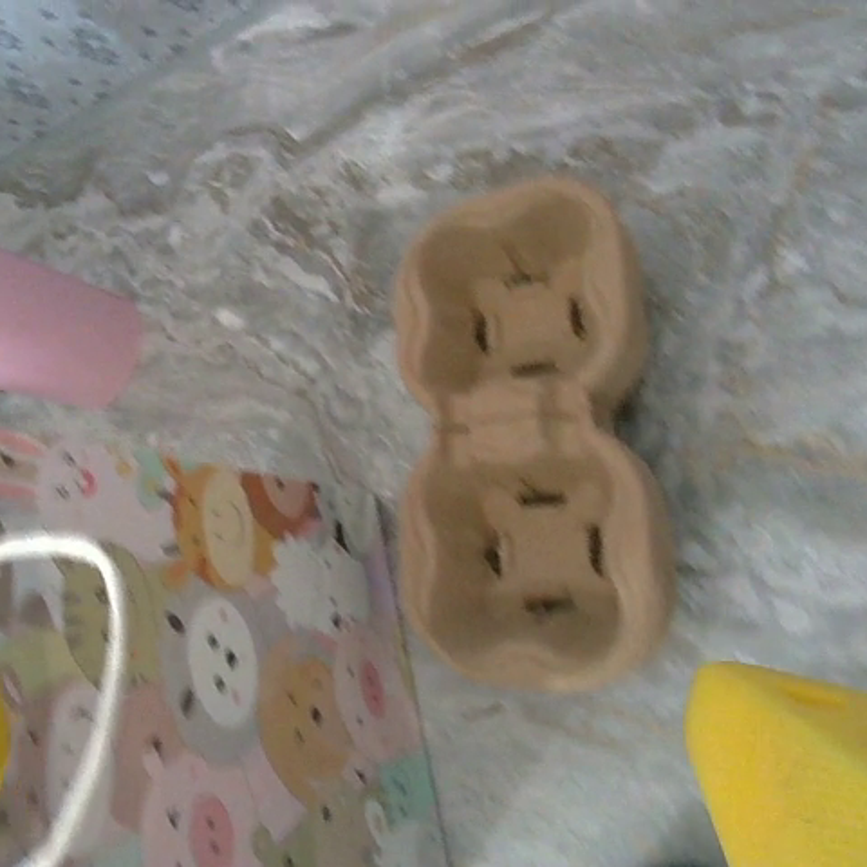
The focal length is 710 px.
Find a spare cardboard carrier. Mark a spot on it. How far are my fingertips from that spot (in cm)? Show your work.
Where the fingertips would meet: at (346, 701), depth: about 9.3 cm
Spare cardboard carrier: at (526, 434), depth: about 29.1 cm
Forward = object depth - fingertip depth = 29.1 - 9.3 = 19.8 cm
Right of the fingertips: about 7.6 cm
Down from the fingertips: about -3.5 cm
Total distance = sqrt(forward^2 + right^2 + down^2) = sqrt(19.8^2 + 7.6^2 + (-3.5)^2) = 21.5 cm
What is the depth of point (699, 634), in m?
0.309
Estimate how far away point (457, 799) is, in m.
0.361
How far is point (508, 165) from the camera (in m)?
0.409
